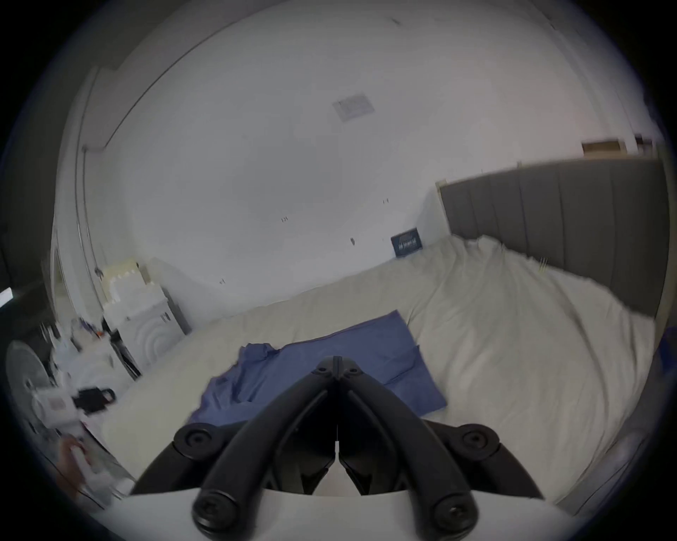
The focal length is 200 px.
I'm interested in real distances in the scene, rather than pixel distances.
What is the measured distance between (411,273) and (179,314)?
6.160 ft

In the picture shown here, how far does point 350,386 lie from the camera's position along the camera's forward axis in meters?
0.076

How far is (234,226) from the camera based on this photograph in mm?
1194

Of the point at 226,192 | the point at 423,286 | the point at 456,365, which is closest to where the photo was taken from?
the point at 456,365

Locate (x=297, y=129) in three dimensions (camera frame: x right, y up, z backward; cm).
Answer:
(-25.4, 86.8, -101.7)

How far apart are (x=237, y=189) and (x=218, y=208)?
0.193m

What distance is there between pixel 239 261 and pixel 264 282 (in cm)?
22.2

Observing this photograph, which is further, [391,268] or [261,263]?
[261,263]

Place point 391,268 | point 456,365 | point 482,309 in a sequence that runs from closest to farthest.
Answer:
1. point 456,365
2. point 482,309
3. point 391,268

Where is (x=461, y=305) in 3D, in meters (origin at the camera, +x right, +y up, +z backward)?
(0.322, -0.091, -0.461)

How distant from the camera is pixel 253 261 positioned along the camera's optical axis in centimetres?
124.9

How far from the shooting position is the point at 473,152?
99.0 centimetres

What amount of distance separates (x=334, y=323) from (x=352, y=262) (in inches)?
23.96

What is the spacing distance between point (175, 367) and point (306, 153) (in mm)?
1398

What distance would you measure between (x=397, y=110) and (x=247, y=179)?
3.437 ft

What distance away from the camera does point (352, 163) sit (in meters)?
1.069

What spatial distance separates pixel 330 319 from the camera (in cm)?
71.2

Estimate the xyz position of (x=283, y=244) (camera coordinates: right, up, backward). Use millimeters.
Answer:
(-347, 165, -1213)

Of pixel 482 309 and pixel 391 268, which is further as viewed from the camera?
pixel 391 268

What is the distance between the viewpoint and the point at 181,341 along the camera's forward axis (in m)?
1.079

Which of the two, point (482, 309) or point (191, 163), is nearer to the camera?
point (482, 309)

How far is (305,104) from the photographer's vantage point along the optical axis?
96.3 centimetres

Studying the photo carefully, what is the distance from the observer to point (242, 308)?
1.340 m
